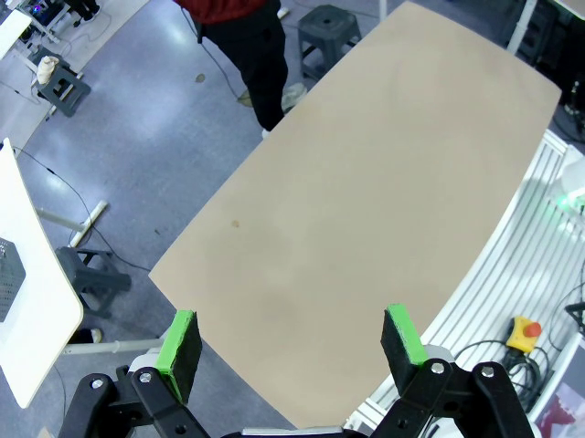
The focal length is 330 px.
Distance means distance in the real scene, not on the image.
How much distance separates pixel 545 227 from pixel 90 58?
12.272ft

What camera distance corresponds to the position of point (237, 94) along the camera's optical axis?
6.626ft

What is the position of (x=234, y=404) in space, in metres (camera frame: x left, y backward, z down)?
(0.297, -1.531, 0.937)

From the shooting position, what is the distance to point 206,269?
785mm

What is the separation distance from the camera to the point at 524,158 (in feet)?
2.285

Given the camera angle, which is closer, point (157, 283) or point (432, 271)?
point (432, 271)

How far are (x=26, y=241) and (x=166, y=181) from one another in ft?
3.479

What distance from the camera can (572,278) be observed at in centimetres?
70.9

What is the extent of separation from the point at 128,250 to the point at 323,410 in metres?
1.659

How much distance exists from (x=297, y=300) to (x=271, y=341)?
110 mm

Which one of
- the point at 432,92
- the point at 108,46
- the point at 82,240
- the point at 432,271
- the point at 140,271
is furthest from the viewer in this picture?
the point at 108,46

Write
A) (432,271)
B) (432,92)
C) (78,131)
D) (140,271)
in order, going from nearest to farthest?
(432,271)
(432,92)
(140,271)
(78,131)

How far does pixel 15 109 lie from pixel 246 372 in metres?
3.580

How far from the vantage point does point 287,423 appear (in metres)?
1.455

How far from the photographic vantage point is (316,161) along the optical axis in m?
0.802

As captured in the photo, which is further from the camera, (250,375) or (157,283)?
(157,283)

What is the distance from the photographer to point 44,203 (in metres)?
2.179

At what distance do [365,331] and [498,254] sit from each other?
44.9 centimetres

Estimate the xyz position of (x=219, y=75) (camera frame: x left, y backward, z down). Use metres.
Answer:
(0.497, -2.100, -1.034)

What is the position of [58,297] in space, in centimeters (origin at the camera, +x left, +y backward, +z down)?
(75.1, -86.7, 23.7)

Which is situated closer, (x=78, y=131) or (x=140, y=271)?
(x=140, y=271)

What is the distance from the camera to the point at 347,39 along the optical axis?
1.563m

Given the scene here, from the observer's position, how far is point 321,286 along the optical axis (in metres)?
0.719
